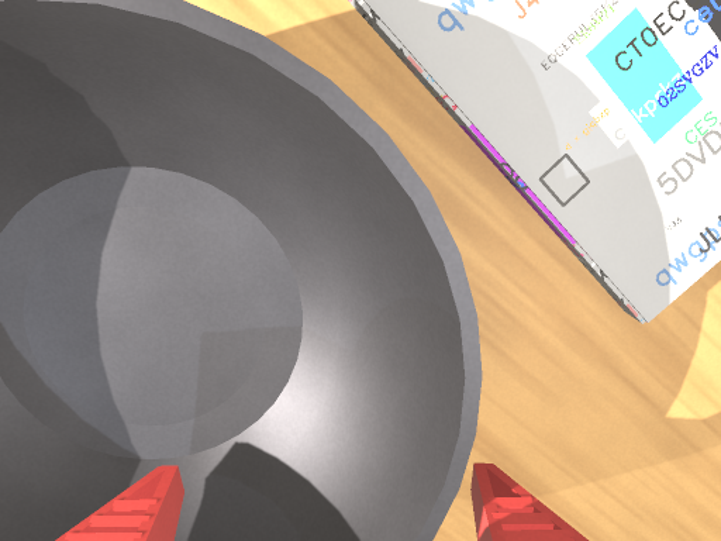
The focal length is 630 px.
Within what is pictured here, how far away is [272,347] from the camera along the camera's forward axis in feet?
0.467

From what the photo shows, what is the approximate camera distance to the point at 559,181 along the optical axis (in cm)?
13.2

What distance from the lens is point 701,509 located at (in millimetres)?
174

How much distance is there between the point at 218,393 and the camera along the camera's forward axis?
14.5 centimetres

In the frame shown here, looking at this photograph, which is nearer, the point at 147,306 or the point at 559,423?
the point at 147,306

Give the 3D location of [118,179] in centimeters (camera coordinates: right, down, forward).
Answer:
(-4.9, -1.9, 12.8)

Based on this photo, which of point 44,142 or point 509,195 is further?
point 509,195

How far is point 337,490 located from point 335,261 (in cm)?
4.9

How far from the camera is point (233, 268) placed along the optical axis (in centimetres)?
13.6

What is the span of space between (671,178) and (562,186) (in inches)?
0.95

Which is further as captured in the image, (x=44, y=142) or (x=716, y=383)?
(x=716, y=383)

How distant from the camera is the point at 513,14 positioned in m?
0.122

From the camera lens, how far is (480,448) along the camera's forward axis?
161 millimetres

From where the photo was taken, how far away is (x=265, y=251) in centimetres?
13.6

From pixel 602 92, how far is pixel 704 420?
0.094 metres

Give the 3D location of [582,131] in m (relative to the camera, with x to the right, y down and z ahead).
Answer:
(0.046, -0.029, 0.130)

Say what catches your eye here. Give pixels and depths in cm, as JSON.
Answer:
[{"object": "bowl", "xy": [217, 288], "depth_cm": 13.7}]

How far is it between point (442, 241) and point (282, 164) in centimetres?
3.8
